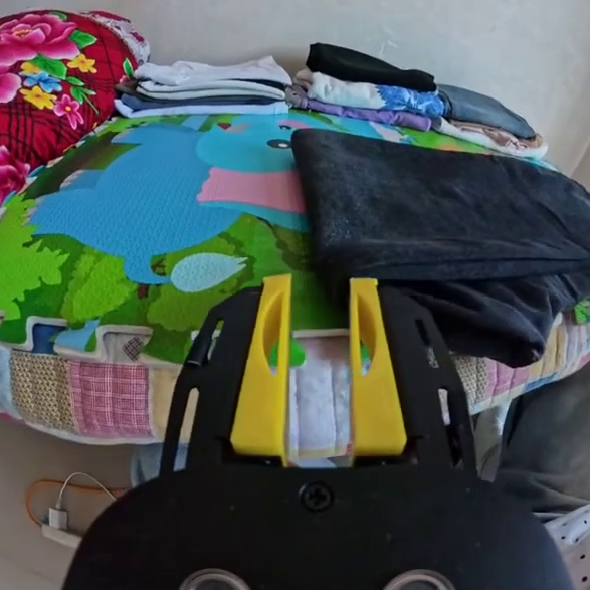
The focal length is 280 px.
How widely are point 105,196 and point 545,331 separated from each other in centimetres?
58.8

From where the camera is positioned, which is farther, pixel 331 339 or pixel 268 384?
pixel 331 339

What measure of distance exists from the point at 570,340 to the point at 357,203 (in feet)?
1.317

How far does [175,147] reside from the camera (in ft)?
1.560

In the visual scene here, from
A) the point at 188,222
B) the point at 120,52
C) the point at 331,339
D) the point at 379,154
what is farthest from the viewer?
the point at 120,52

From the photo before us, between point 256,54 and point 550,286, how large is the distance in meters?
1.209

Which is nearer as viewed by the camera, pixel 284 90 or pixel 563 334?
pixel 563 334

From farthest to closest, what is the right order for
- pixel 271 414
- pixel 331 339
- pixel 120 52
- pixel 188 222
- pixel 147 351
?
pixel 120 52 → pixel 188 222 → pixel 331 339 → pixel 147 351 → pixel 271 414

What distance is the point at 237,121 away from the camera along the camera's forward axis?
60.5 centimetres

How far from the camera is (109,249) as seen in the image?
28.7cm

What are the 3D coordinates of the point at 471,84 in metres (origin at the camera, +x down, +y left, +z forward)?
(-1.007, -0.839, 0.948)

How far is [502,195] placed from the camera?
1.292ft

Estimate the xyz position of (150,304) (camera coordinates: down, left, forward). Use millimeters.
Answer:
(10, 140, 257)

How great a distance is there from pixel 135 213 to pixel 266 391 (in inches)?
13.84

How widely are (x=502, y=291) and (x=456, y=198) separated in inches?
7.47

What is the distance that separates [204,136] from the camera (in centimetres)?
52.5

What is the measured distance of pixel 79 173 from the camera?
377 mm

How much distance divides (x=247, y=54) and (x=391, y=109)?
63.7 cm

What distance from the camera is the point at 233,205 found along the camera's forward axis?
1.192 ft

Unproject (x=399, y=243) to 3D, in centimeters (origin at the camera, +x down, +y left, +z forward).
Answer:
(-5.4, -11.0, 28.2)

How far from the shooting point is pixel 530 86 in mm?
902

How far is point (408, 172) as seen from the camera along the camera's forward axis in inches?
16.28

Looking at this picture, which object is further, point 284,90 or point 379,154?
point 284,90
